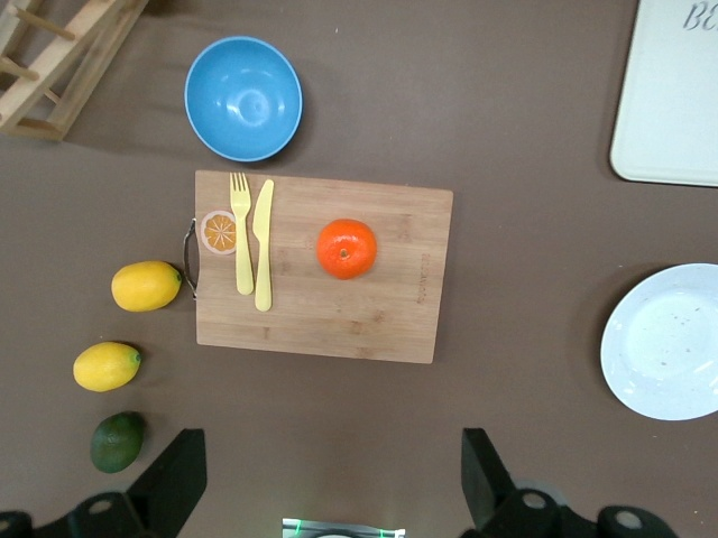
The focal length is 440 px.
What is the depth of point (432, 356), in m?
0.60
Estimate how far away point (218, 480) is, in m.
0.66
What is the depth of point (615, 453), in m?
0.64
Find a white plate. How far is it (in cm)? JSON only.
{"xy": [659, 346], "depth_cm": 60.0}
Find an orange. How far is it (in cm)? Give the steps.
Location: (348, 241)
Opposite edges: (316, 248), (376, 248)
Span in the image = 376 − 316 = 60 px
Physical span ≈ 7.1 cm
Distance from the camera = focal length × physical span / span in the image = 440 × 7.1 / 60 = 52.1 cm
